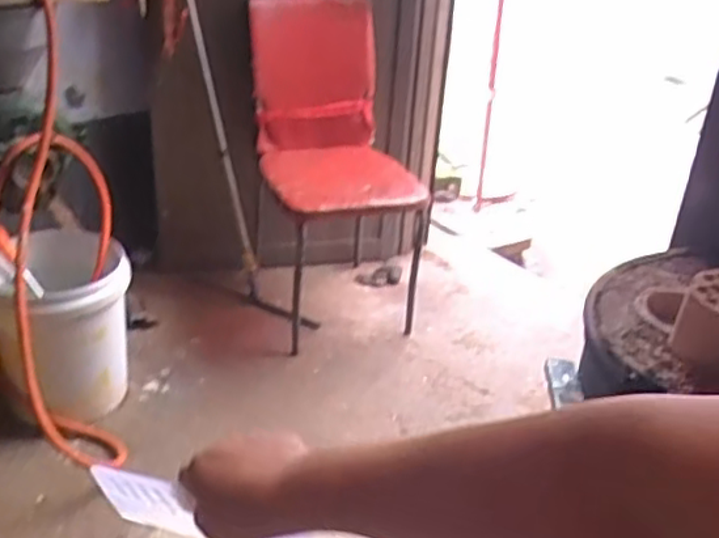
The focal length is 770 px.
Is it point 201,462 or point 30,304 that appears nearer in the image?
point 201,462

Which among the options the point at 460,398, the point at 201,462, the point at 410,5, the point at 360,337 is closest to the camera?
the point at 201,462

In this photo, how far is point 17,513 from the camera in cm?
159.9

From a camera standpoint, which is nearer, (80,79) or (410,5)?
(80,79)

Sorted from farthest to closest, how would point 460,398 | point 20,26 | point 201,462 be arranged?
point 460,398
point 20,26
point 201,462

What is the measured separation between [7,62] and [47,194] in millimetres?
325

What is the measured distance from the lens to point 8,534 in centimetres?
155.4

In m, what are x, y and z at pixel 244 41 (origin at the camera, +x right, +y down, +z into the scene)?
(-0.323, -0.638, 2.157)

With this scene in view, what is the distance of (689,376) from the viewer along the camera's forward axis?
0.958 metres

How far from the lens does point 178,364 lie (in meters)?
2.142

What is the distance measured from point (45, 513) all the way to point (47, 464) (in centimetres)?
13.2

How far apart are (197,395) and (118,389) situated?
200mm

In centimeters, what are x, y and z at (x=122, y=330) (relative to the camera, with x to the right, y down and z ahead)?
(-55.2, 14.3, 180.7)

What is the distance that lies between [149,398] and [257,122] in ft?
2.664

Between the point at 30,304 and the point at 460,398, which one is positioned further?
the point at 460,398

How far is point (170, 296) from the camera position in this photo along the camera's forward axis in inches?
87.96

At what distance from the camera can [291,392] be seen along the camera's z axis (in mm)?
2030

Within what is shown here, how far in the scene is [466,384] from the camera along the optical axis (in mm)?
2096

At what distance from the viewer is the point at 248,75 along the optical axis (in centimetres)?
213.7

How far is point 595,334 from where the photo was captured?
3.304 feet

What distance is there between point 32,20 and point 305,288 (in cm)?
116.8

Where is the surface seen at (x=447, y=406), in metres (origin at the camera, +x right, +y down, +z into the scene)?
(0.230, 0.361, 2.015)

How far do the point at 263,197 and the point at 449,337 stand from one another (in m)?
0.688
